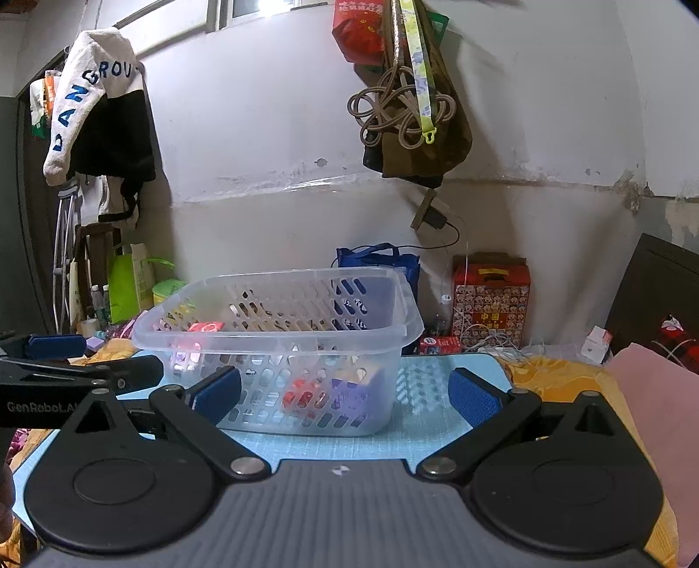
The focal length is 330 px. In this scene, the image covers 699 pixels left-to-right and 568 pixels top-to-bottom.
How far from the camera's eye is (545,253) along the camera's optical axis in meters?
0.952

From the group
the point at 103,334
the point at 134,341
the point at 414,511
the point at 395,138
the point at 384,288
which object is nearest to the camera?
the point at 414,511

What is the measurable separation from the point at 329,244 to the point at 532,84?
882 millimetres

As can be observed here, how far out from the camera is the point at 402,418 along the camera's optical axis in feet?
1.066

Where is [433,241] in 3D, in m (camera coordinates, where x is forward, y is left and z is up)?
(1.003, -0.266, 0.133)

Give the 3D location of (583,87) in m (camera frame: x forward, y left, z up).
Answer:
(0.746, -0.795, 0.674)

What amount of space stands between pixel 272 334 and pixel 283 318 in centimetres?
18.3

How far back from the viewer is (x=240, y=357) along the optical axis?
0.872 feet

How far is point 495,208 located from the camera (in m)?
0.945

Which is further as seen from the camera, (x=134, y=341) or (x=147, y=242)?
(x=147, y=242)

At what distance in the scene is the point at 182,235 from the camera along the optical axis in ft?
3.754

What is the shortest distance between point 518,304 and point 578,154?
560mm

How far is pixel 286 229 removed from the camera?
42.44 inches

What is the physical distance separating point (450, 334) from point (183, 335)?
93.8 centimetres

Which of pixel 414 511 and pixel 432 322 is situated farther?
pixel 432 322

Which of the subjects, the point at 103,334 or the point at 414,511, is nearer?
the point at 414,511

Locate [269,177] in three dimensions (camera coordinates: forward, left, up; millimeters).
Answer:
(1036, 266, 357)

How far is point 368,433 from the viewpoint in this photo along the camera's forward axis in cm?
30.3

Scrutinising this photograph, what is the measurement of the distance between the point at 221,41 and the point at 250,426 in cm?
125.4

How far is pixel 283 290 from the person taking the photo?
0.427 meters

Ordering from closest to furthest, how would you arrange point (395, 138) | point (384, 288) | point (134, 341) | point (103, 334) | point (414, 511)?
point (414, 511)
point (134, 341)
point (384, 288)
point (395, 138)
point (103, 334)

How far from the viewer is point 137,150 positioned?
3.128 ft

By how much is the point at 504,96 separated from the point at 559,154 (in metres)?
0.258
